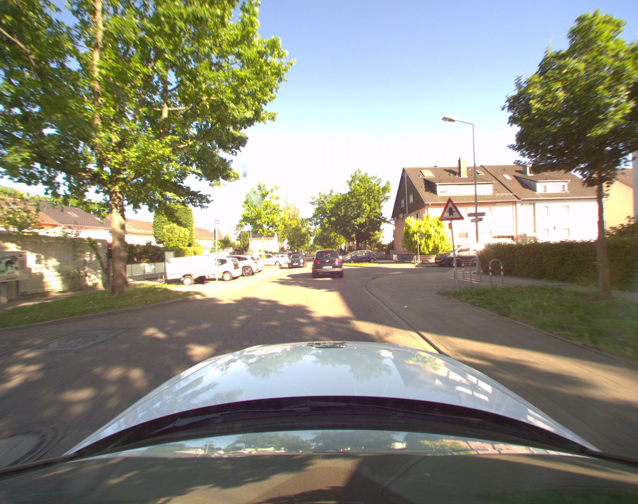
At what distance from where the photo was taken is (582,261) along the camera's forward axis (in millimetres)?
8120

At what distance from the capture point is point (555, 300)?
5.73 m

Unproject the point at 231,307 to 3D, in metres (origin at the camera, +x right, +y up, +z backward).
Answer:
(-2.66, -1.62, -6.88)

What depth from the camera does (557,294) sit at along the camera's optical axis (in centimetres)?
633

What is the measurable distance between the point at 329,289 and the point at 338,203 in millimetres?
25195

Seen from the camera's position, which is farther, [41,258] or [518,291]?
[41,258]

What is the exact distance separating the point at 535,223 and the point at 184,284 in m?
36.7

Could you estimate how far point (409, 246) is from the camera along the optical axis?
82.2ft

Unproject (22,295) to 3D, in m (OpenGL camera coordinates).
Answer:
(-11.43, -1.67, -9.06)

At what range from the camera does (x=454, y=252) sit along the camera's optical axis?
759 inches

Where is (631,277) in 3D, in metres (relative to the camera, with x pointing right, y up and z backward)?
(8.87, -0.77, -6.87)

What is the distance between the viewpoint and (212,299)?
8.48 meters

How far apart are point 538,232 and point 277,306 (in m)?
33.7

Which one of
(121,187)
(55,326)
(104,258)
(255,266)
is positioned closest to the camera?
(55,326)

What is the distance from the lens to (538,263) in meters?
9.80

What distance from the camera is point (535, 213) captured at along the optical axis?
2849cm

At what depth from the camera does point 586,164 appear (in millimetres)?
5716

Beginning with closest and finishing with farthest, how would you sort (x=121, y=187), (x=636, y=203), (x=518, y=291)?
(x=518, y=291)
(x=121, y=187)
(x=636, y=203)

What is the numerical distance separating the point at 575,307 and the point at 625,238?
4.71 m

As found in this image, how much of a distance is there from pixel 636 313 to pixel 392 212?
117 feet

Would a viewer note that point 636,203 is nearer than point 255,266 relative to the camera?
Yes

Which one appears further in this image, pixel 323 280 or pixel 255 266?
pixel 255 266

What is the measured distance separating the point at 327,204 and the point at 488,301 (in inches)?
1214
